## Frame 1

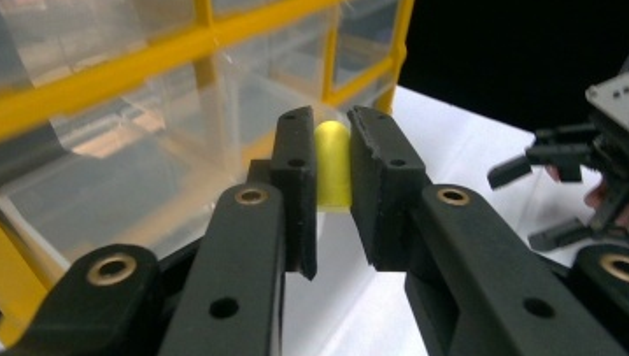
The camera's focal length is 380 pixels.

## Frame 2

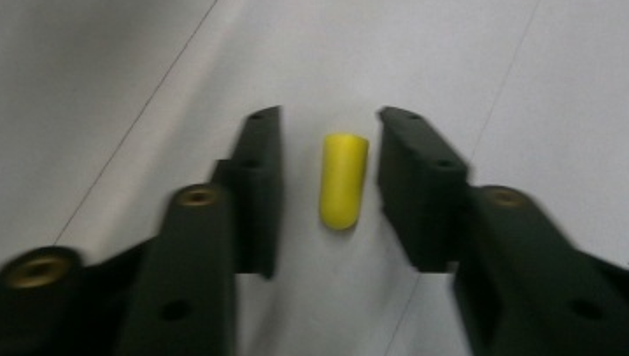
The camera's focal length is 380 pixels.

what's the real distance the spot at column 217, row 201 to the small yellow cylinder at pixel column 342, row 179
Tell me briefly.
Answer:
3.6 centimeters
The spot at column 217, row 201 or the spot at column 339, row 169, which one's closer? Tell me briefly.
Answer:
The spot at column 217, row 201, it seems.
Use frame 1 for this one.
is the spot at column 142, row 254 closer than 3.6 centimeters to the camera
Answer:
no
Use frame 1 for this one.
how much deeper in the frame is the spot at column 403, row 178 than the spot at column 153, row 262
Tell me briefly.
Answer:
Around 2.1 centimeters, I think.
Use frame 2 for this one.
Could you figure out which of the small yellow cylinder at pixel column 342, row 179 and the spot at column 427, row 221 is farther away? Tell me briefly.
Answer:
Looks like the small yellow cylinder at pixel column 342, row 179.
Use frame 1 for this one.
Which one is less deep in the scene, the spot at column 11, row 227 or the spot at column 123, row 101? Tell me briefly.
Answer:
The spot at column 11, row 227 is in front.
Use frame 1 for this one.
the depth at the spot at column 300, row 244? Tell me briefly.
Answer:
9.0 centimeters or so.
